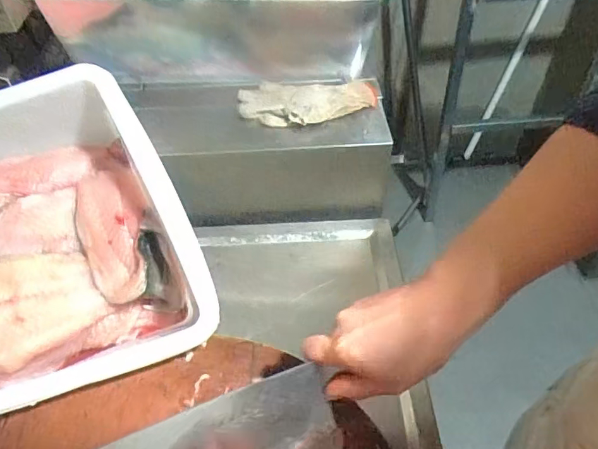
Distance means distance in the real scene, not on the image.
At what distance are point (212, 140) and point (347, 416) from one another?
0.387 metres

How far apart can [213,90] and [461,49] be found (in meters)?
1.221

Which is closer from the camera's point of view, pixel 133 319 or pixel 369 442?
pixel 369 442

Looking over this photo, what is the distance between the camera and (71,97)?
0.510m

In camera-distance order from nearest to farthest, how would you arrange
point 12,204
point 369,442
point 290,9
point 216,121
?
point 369,442 → point 12,204 → point 290,9 → point 216,121

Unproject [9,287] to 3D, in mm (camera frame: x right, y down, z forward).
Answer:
(-290, 63, 482)

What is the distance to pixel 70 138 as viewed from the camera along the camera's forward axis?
0.554 metres

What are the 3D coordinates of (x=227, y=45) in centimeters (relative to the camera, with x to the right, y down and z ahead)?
(-9.9, -25.0, 67.2)

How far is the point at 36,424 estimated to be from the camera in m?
0.429

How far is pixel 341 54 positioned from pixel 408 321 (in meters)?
0.466

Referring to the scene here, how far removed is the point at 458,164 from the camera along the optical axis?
204.3cm

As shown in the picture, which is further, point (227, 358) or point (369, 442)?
point (227, 358)

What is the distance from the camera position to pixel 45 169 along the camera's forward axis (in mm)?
546

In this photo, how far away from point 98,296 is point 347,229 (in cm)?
34.9

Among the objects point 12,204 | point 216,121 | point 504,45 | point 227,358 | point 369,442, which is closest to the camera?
point 369,442

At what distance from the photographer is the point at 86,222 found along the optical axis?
1.712ft

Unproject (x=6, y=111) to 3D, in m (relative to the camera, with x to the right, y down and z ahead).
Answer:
(-0.310, -0.119, 0.509)

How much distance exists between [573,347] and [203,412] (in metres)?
1.152

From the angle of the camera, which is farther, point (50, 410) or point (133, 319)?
point (133, 319)

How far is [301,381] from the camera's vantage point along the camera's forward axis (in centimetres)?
39.1

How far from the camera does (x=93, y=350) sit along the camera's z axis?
528mm

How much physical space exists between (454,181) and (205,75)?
1518 mm

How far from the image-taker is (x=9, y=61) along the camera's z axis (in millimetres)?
730
